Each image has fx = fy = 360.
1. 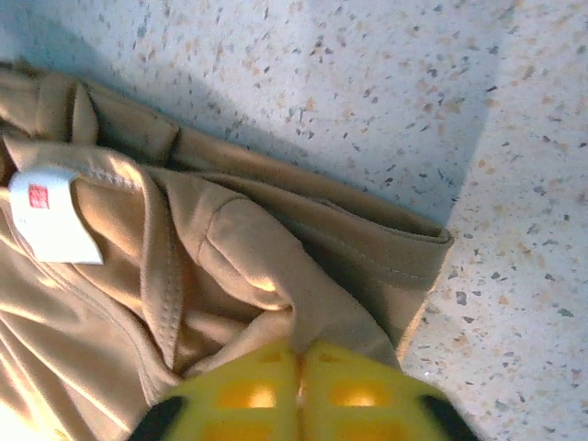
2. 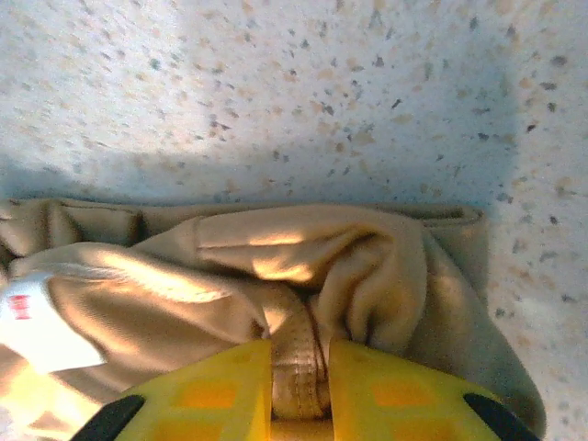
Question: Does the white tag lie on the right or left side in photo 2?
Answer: left

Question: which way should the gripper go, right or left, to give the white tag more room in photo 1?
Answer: right

